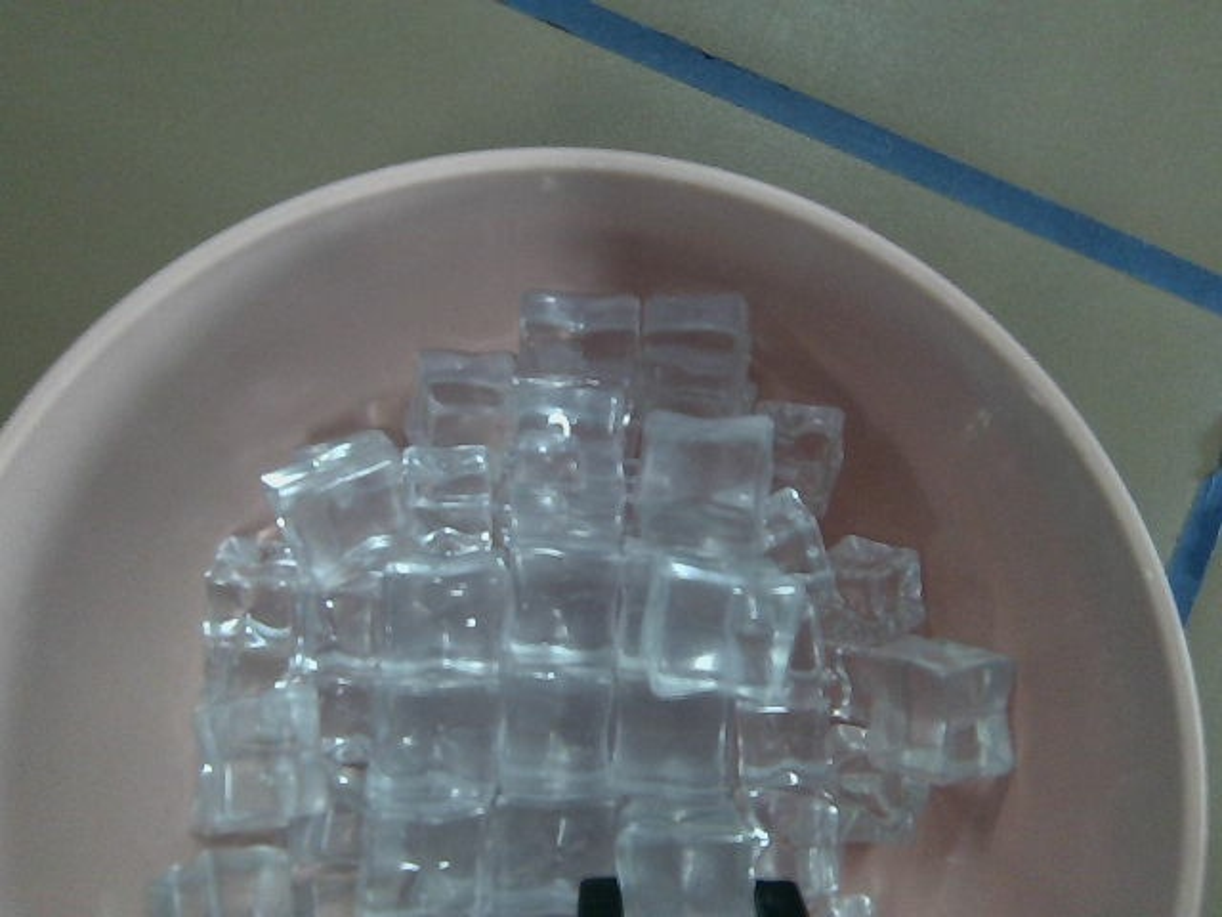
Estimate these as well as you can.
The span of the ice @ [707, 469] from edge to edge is 2.5cm.
